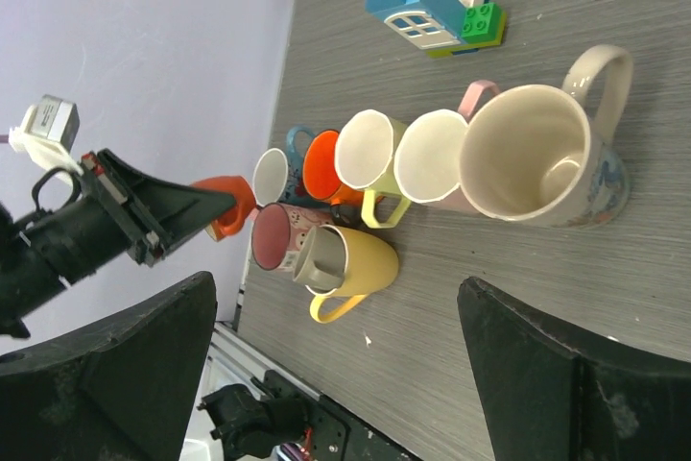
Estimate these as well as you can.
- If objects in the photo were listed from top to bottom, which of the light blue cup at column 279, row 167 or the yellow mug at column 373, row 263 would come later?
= the yellow mug
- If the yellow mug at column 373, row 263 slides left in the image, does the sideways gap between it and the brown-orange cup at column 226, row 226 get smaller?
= yes
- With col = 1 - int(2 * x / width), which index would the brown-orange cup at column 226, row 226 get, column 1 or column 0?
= column 1
